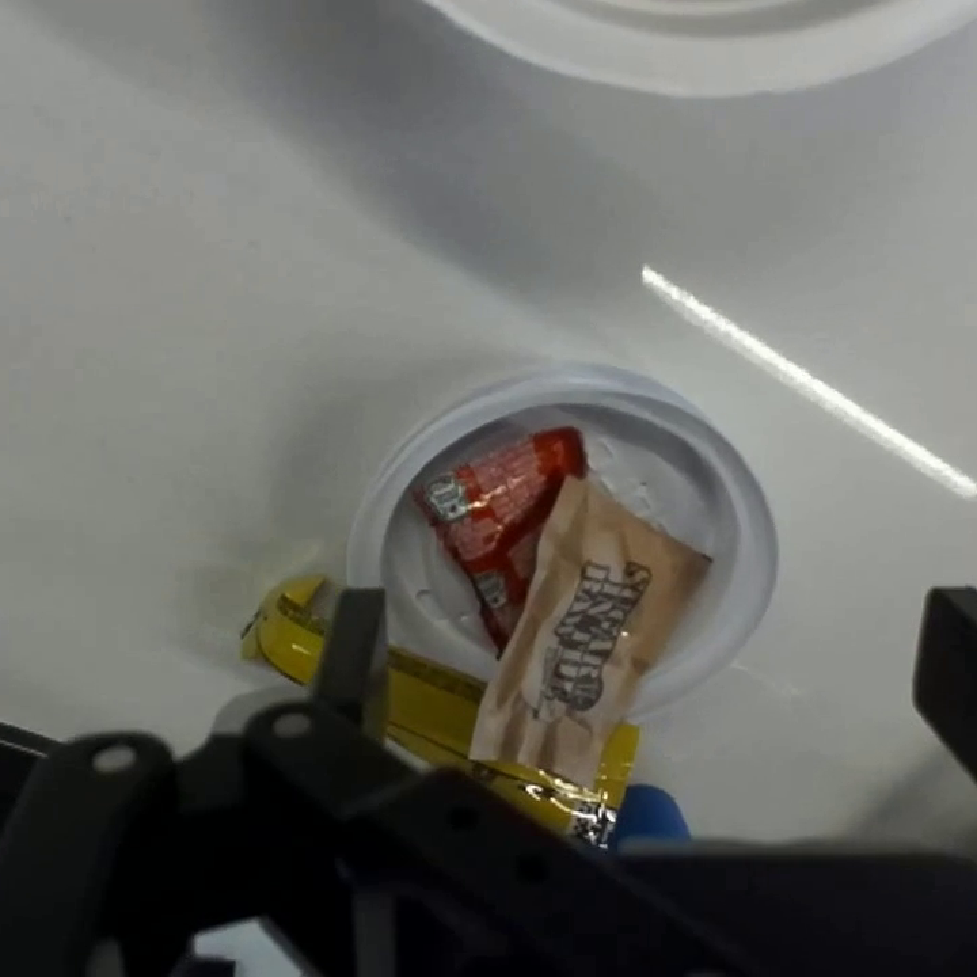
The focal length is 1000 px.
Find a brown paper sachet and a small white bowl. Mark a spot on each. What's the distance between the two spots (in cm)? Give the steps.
Brown paper sachet: pixel (619, 578), depth ≈ 21.4 cm
Small white bowl: pixel (661, 459), depth ≈ 21.1 cm
Gap across the image ≈ 2.7 cm
Depth gap = 21.4 - 21.1 = 0.3 cm
Total distance = √(gap across the image² + depth gap²) = √(2.7² + 0.3²) = 2.7 cm
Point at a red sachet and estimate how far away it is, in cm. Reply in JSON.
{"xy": [486, 504], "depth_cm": 20.4}
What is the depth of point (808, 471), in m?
0.239
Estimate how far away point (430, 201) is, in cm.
19.5
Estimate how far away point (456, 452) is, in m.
0.206
